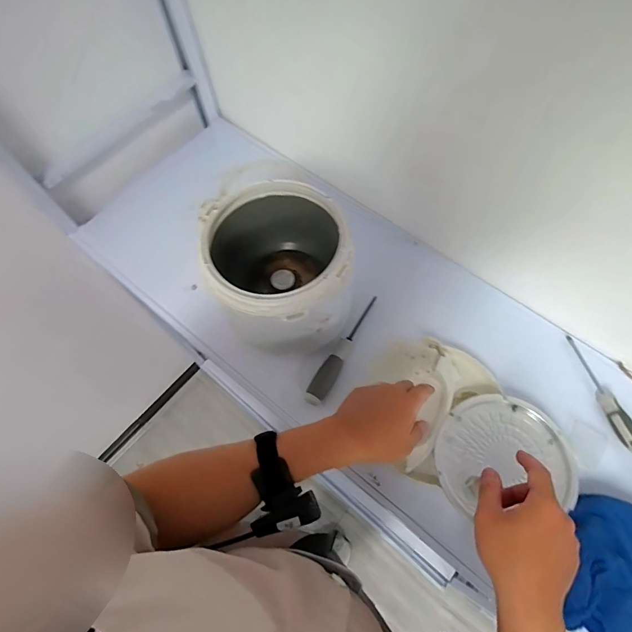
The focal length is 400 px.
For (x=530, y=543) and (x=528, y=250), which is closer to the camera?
(x=530, y=543)

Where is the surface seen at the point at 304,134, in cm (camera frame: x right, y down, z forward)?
(-2.4, -39.9, 90.7)

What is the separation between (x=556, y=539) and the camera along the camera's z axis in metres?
0.33

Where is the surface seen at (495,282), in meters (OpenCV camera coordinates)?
(0.391, -0.071, 0.857)

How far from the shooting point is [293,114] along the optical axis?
884mm

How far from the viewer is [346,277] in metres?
0.50

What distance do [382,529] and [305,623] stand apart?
1.20 metres

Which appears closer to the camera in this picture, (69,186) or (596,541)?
(596,541)

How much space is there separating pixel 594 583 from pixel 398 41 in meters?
0.91

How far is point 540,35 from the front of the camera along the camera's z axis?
0.67 meters

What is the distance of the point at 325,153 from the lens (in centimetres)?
92.5

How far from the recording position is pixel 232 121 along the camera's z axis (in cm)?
89.8

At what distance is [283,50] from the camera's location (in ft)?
2.64

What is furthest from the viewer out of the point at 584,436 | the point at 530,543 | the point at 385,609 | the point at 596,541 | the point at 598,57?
the point at 385,609

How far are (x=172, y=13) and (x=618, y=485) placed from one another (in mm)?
1052

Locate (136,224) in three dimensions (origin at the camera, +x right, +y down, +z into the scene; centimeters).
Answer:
(-34.7, -17.5, 79.2)

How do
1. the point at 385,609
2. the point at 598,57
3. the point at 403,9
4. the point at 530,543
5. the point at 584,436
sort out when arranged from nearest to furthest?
the point at 530,543
the point at 584,436
the point at 598,57
the point at 403,9
the point at 385,609

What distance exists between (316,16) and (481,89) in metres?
0.35

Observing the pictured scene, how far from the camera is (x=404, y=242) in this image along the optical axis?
0.73 meters

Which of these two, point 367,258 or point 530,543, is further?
point 367,258

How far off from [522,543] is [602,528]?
0.23 meters

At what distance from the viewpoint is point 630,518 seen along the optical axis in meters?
0.49

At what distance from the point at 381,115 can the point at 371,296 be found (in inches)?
17.71
